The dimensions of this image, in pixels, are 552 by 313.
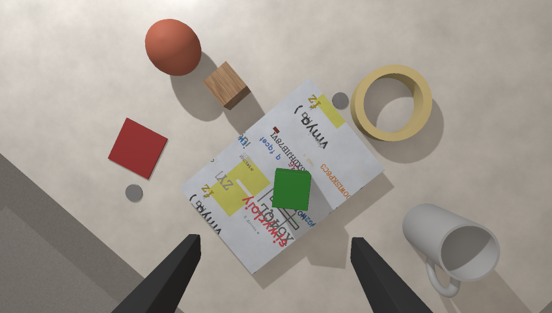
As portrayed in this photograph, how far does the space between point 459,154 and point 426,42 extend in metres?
0.161

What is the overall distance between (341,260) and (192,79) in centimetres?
33.6

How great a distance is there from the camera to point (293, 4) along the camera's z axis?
34.2 centimetres

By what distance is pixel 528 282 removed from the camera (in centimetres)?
35.2

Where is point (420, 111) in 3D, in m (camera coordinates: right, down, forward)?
(0.188, -0.058, 0.323)

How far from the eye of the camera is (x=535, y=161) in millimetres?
342

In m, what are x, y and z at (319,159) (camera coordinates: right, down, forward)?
(0.059, 0.004, 0.334)

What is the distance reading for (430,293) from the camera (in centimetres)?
35.9

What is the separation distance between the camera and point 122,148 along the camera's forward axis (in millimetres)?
362

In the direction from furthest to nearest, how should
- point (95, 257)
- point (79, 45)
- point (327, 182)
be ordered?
point (95, 257)
point (79, 45)
point (327, 182)

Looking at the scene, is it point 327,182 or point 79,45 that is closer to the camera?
point 327,182

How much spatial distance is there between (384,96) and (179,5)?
313 mm

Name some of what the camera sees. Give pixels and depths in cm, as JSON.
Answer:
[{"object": "ball", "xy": [173, 47], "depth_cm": 29.0}, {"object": "tile", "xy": [137, 148], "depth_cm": 36.1}, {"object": "mug", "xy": [458, 248], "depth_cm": 32.0}, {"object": "cube", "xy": [291, 189], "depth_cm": 29.5}, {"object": "coin", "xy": [340, 100], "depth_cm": 34.5}, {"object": "book", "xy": [254, 163], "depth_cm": 33.8}]

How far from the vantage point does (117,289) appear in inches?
46.92

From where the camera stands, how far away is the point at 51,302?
1.210m

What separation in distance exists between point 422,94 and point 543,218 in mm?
247

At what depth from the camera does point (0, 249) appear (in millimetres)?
1204

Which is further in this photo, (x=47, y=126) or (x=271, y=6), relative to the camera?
(x=47, y=126)
